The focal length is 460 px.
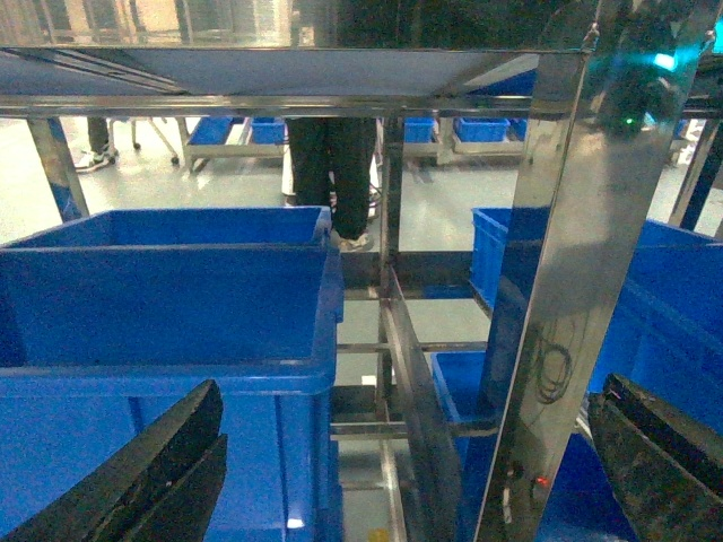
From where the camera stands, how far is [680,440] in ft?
0.260

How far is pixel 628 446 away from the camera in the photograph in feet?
0.287

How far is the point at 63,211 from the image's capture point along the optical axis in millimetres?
922

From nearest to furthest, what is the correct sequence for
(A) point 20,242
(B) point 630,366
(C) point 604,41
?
(C) point 604,41
(B) point 630,366
(A) point 20,242

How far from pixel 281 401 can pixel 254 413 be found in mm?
21

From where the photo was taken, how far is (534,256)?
0.186 metres

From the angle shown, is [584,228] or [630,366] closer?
[584,228]

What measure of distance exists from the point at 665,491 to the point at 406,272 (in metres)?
0.964

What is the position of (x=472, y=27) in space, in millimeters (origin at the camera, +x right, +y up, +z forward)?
(30, 76, 135)

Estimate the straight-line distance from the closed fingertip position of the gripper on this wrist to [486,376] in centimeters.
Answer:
17.4

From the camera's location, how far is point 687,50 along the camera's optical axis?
137 mm

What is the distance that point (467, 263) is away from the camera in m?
1.050

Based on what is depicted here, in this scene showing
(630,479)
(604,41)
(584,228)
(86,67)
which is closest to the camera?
(630,479)

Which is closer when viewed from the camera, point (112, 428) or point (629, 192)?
point (629, 192)

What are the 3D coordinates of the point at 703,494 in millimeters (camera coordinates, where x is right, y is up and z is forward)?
(51, -33, 71)

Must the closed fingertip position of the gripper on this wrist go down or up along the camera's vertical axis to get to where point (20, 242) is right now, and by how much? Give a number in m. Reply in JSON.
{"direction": "up", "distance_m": 0.085}

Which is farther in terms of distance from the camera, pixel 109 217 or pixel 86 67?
pixel 109 217

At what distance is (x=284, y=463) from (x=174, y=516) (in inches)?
11.56

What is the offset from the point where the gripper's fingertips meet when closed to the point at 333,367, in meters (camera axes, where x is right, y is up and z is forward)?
(-0.035, -0.035, 0.213)

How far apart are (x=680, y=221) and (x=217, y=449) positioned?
1.156 metres

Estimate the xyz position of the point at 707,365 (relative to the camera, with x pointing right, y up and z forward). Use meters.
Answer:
(0.277, -0.068, 0.378)

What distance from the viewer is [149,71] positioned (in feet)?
0.832

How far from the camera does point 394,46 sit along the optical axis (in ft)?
0.453

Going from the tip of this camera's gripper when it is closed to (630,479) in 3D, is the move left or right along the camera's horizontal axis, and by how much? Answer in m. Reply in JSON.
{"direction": "right", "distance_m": 0.041}

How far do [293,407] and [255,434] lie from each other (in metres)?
0.037

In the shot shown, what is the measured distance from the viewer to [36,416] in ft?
1.048
